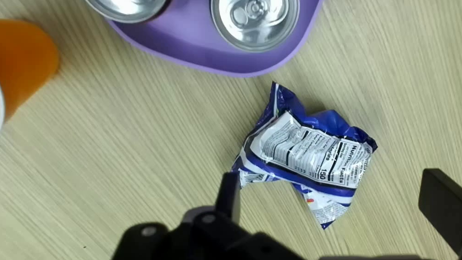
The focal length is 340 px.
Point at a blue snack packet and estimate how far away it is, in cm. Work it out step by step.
Location: (303, 149)
Edge pixels: (251, 131), (358, 184)
Span in the image = √((358 - 251)² + (184 - 131)²) = 119 px
True span ≈ 11.7 cm
Depth = focal length × true span / span in the image = 340 × 11.7 / 119 = 33.4 cm
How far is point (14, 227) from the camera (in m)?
0.373
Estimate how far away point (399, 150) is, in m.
0.378
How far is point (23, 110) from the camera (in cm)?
32.3
